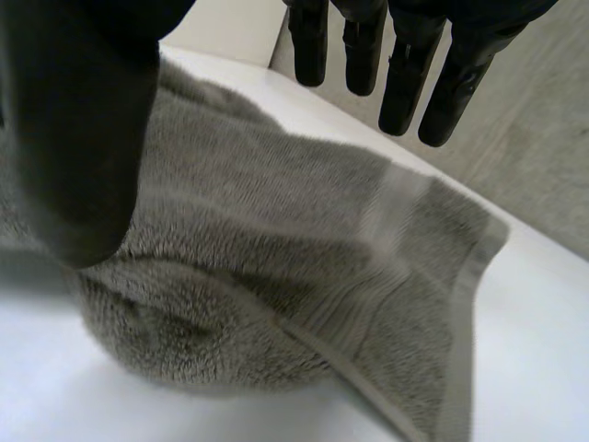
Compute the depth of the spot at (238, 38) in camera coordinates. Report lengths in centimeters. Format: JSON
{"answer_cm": 78.6}

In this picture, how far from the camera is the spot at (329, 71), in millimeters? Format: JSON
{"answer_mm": 809}

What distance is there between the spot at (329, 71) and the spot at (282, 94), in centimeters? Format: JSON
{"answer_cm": 16.8}

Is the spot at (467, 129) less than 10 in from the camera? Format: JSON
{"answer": false}

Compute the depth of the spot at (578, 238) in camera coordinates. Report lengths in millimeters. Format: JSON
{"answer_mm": 530}

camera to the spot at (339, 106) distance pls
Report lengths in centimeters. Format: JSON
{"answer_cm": 80.1}

